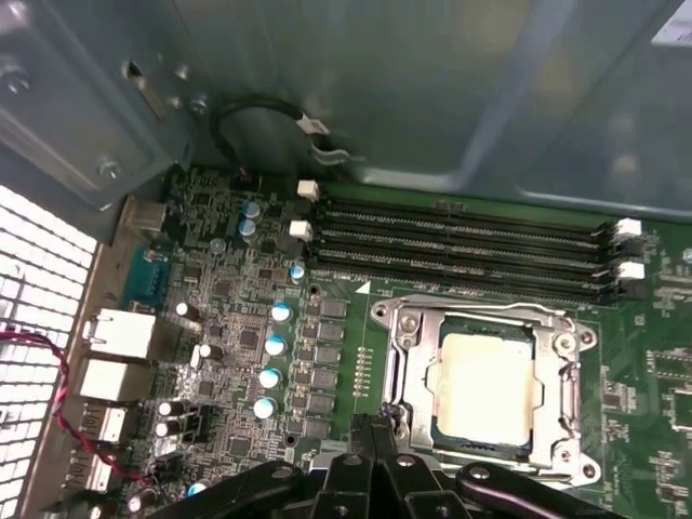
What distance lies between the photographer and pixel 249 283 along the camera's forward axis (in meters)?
0.204

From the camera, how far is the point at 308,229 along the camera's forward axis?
19.4 centimetres

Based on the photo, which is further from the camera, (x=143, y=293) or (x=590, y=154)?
(x=143, y=293)

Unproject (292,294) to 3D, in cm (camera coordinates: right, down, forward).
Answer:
(-2.5, 1.4, 20.3)

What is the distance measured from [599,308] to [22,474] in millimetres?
242

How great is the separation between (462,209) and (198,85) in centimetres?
13.1

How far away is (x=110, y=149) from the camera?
141 mm

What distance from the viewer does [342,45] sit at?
13.8cm

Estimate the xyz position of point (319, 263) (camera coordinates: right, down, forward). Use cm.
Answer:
(-1.2, -0.1, 20.5)

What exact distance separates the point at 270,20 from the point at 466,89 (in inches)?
2.73

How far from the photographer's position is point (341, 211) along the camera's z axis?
0.696ft

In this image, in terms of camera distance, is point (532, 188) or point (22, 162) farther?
point (532, 188)

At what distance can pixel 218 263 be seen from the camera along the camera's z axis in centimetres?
20.7

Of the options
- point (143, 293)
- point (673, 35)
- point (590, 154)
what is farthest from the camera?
point (143, 293)

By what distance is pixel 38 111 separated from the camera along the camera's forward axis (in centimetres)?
11.4

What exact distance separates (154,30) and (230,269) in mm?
105

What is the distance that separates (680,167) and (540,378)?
0.340ft

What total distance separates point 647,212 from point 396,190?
0.124 meters

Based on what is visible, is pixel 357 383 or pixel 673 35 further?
pixel 357 383

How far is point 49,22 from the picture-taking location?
0.101 m

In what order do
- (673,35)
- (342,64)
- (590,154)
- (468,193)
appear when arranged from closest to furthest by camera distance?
(673,35) < (342,64) < (590,154) < (468,193)

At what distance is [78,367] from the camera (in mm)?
164

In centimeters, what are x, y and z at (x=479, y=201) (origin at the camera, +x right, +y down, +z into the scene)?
(6.8, -3.2, 21.4)
